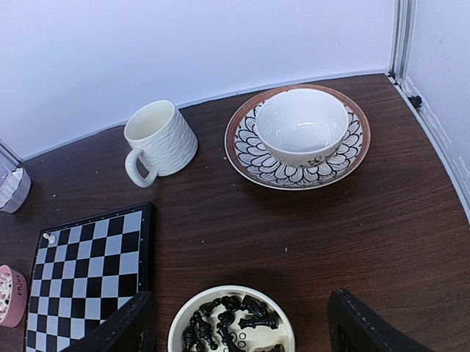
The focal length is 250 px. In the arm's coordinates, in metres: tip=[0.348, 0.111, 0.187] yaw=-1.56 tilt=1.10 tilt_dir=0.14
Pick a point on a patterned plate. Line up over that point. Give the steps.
Patterned plate: at (247, 153)
Where the gripper would land: (282, 324)
Error right in the image ≈ -0.030 m
Error up in the image ≈ 0.232 m
Image right, in the arm's axes = (cos(yaw), sin(yaw)) = (cos(-1.56), sin(-1.56)) = (0.011, -1.000)
Image up, in the arm's axes = (-sin(yaw), cos(yaw)) = (1.000, 0.011)
Move = error right · image right + error up · image up = -0.030 · (0.011, -1.000) + 0.232 · (1.000, 0.011) = (0.232, 0.033) m
New position = tip + move = (0.348, 0.111) + (0.232, 0.033) = (0.580, 0.144) m
Length of the move = √(0.232² + 0.033²) = 0.234 m
Lined up before moving (within 0.02 m)? 0.234 ≥ 0.02, so no
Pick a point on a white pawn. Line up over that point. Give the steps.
White pawn: at (49, 237)
Where the gripper would land: (282, 324)
Error right in the image ≈ -0.407 m
Error up in the image ≈ 0.120 m
Image right, in the arm's axes = (cos(yaw), sin(yaw)) = (cos(-1.56), sin(-1.56)) = (0.011, -1.000)
Image up, in the arm's axes = (-sin(yaw), cos(yaw)) = (1.000, 0.011)
Move = error right · image right + error up · image up = -0.407 · (0.011, -1.000) + 0.120 · (1.000, 0.011) = (0.116, 0.408) m
New position = tip + move = (0.348, 0.111) + (0.116, 0.408) = (0.464, 0.519) m
Length of the move = √(0.116² + 0.408²) = 0.424 m
Lined up before moving (within 0.02 m)? 0.424 ≥ 0.02, so no
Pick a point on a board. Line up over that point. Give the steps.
Board: at (89, 273)
Where the gripper would land: (282, 324)
Error right in the image ≈ -0.273 m
Error up in the image ≈ 0.061 m
Image right, in the arm's axes = (cos(yaw), sin(yaw)) = (cos(-1.56), sin(-1.56)) = (0.011, -1.000)
Image up, in the arm's axes = (-sin(yaw), cos(yaw)) = (1.000, 0.011)
Move = error right · image right + error up · image up = -0.273 · (0.011, -1.000) + 0.061 · (1.000, 0.011) = (0.058, 0.274) m
New position = tip + move = (0.348, 0.111) + (0.058, 0.274) = (0.406, 0.385) m
Length of the move = √(0.058² + 0.274²) = 0.280 m
Lined up before moving (within 0.02 m)? 0.280 ≥ 0.02, so no
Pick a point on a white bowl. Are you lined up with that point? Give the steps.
White bowl: at (302, 122)
Where the gripper would land: (282, 324)
Error right in the image ≈ 0.057 m
Error up in the image ≈ 0.252 m
Image right, in the arm's axes = (cos(yaw), sin(yaw)) = (cos(-1.56), sin(-1.56)) = (0.011, -1.000)
Image up, in the arm's axes = (-sin(yaw), cos(yaw)) = (1.000, 0.011)
Move = error right · image right + error up · image up = 0.057 · (0.011, -1.000) + 0.252 · (1.000, 0.011) = (0.253, -0.054) m
New position = tip + move = (0.348, 0.111) + (0.253, -0.054) = (0.601, 0.057) m
Length of the move = √(0.253² + (-0.054)²) = 0.259 m
Lined up (within 0.02 m)? 0.259 ≥ 0.02, so no
